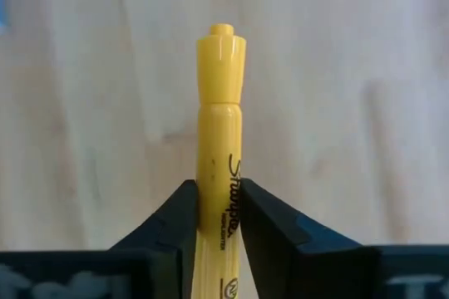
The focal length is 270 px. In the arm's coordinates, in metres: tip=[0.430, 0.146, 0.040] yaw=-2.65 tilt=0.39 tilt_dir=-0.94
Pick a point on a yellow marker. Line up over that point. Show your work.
Yellow marker: at (218, 124)
Going straight down, the gripper lands at: (222, 193)
Error right in the image ≈ -0.002 m
Error up in the image ≈ 0.026 m
Image right, in the arm's axes = (cos(yaw), sin(yaw)) = (cos(-2.65), sin(-2.65)) = (-0.882, -0.472)
Image up, in the arm's axes = (-sin(yaw), cos(yaw)) = (0.472, -0.882)
Move = error right * image right + error up * image up = -0.002 * (-0.882, -0.472) + 0.026 * (0.472, -0.882) = (0.014, -0.022) m
Goal = tip + move = (0.430, 0.146) + (0.014, -0.022) = (0.444, 0.124) m
Length of the move = sqrt(0.014^2 + (-0.022)^2) = 0.026 m
Lined up already (within 0.02 m)? 0.026 >= 0.02, so no
